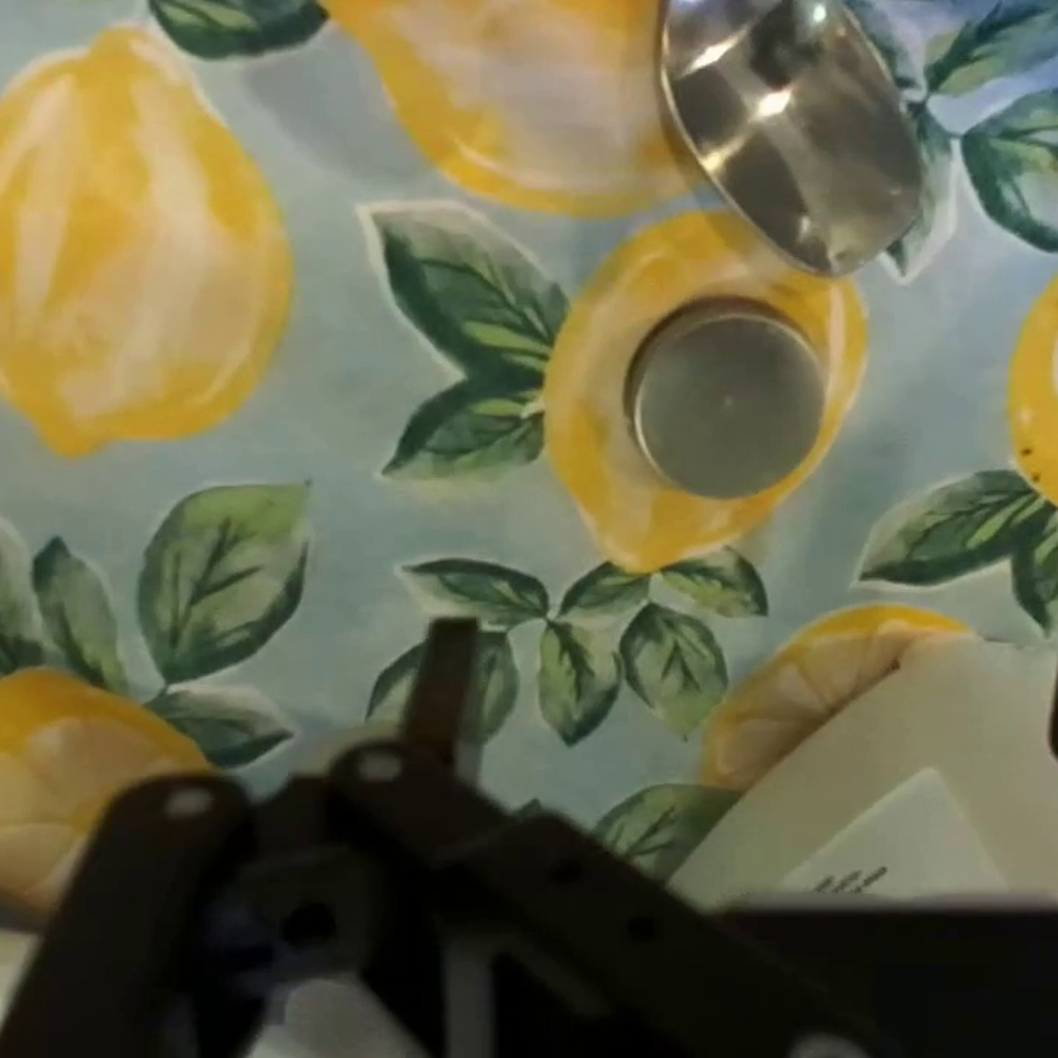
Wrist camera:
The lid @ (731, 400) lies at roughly 230 millimetres from the camera.
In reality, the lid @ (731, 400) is 42 millimetres wide.
